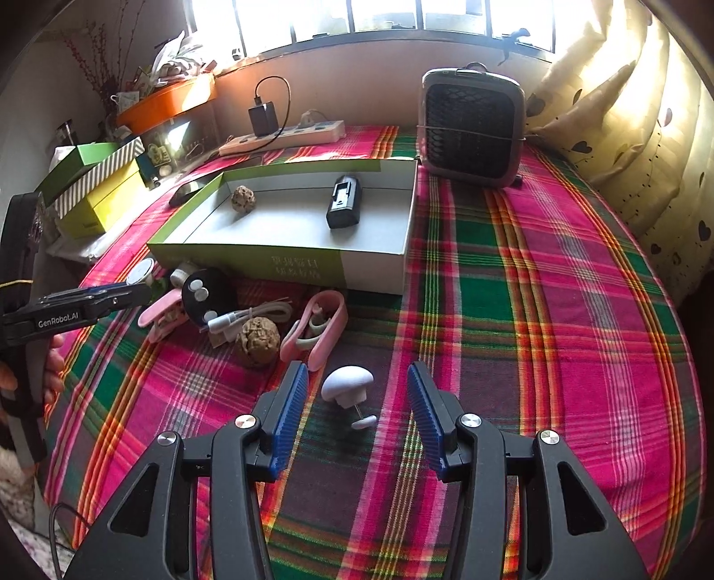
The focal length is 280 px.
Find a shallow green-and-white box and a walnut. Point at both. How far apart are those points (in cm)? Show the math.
Shallow green-and-white box: pixel (335, 260), depth ~ 16.7 cm
Walnut: pixel (259, 337), depth ~ 14.2 cm
Difference in the image plane ~ 6.0 cm
Depth difference = 16.7 - 14.2 = 2.5 cm
Distance = sqrt(difference in the image plane**2 + depth difference**2) = sqrt(6.0**2 + 2.5**2) = 6.5 cm
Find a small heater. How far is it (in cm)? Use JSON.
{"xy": [472, 113], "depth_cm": 21.0}
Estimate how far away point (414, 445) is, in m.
0.118
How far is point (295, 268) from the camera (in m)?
0.183
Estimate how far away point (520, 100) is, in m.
0.178
